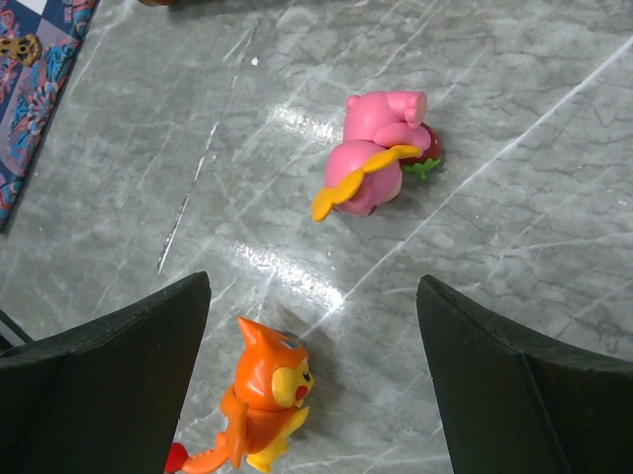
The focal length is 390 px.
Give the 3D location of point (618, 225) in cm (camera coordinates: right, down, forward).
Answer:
(12.3, -0.4, 16.1)

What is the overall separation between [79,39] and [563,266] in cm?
35.2

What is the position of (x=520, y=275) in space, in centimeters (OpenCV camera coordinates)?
(8.9, 1.8, 17.4)

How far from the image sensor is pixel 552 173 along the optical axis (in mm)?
171

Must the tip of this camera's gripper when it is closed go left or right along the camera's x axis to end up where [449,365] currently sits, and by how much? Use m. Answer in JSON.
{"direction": "right", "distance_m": 0.040}

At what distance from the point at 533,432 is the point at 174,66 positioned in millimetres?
274

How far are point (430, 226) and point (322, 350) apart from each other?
0.087 metres

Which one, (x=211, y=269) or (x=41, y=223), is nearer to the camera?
(x=211, y=269)

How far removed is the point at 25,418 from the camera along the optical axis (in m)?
0.060

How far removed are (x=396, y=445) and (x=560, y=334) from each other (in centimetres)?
9.5

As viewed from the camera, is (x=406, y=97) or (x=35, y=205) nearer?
(x=406, y=97)

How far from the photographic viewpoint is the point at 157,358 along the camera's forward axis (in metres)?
0.106

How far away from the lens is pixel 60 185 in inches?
11.59

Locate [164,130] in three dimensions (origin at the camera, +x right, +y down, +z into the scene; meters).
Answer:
(-0.105, -0.069, 0.256)

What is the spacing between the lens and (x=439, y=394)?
0.118m

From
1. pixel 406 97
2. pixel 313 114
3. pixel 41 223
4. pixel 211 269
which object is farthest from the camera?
pixel 41 223

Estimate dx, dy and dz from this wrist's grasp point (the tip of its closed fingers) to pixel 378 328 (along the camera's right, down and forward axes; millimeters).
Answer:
(33, 29, 49)

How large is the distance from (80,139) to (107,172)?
0.040 m

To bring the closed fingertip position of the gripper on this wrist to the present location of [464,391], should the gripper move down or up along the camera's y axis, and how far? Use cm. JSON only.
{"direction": "down", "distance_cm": 2.1}

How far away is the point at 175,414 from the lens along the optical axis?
0.118 m

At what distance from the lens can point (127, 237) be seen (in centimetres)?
26.6

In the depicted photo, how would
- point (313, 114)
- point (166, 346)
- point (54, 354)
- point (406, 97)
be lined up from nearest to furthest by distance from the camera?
1. point (54, 354)
2. point (166, 346)
3. point (406, 97)
4. point (313, 114)

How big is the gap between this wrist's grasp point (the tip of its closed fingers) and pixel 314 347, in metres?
0.075

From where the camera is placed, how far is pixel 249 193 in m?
0.229

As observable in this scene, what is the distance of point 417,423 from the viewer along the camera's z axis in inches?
7.45

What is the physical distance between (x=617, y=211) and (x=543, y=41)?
82mm

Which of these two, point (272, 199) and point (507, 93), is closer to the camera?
point (507, 93)
